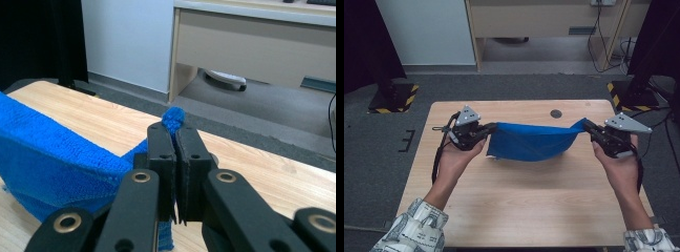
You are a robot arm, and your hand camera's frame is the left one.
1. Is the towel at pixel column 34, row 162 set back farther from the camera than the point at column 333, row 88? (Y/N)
N.
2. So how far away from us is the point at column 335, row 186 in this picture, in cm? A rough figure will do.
42 cm.
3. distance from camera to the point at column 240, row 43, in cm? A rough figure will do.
136 cm.
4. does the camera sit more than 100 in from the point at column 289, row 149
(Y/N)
N.
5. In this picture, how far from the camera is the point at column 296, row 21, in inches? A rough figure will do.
46 in.
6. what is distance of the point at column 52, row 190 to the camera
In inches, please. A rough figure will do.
5 in.
